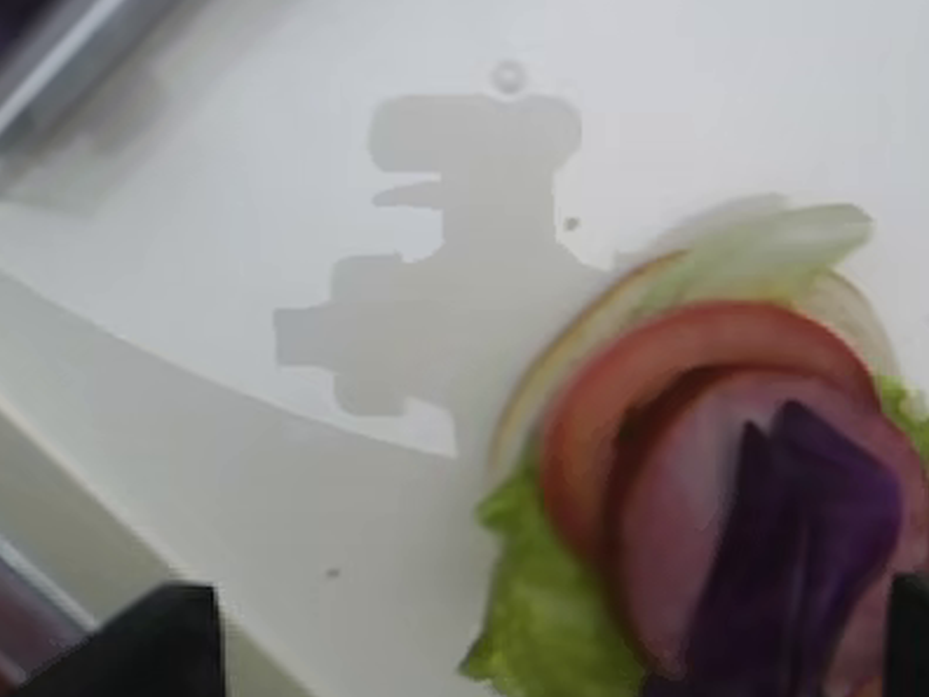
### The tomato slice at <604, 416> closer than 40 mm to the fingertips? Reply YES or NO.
NO

